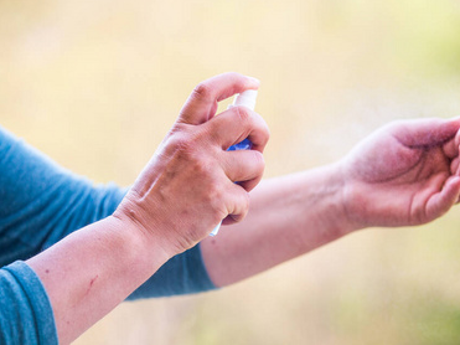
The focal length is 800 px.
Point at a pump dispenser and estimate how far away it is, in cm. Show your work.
Position in the image: (246, 143)
Edge pixels: (215, 235), (249, 89)
Size in the image = sqrt((249 - 215)^2 + (235 - 89)^2) = 150 px
Real size ≈ 12.0 cm
Distance from the camera = focal length * real size / size in the image = 800 * 12.0 / 150 = 64.0 cm
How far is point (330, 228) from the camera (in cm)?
78.9
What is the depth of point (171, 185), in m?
0.596
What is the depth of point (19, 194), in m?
0.755
